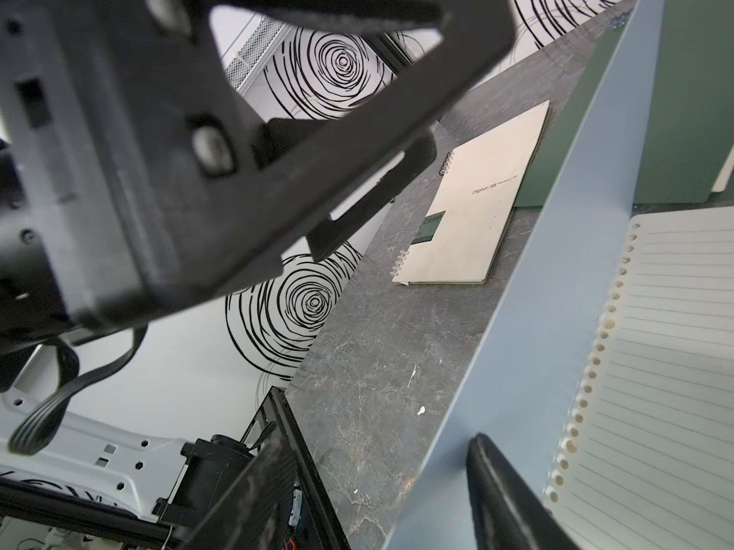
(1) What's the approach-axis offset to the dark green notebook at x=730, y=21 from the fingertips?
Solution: approximately 29.1 cm
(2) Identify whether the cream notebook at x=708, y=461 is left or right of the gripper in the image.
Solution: right
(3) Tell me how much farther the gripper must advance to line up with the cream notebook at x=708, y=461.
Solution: approximately 4.6 cm
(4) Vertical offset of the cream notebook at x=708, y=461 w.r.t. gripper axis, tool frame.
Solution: down 7.0 cm
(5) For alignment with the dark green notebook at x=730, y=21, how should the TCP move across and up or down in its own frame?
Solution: right 31.0 cm, up 13.7 cm
